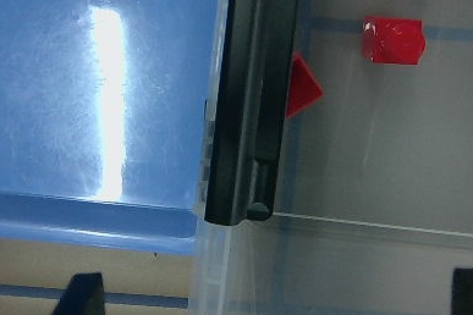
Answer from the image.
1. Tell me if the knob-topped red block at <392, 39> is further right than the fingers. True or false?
True
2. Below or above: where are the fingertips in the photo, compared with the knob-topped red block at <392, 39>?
Below
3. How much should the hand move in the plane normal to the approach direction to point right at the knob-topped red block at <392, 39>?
Right by 9.3 cm, up by 5.9 cm
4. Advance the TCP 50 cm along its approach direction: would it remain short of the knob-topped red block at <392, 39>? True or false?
False
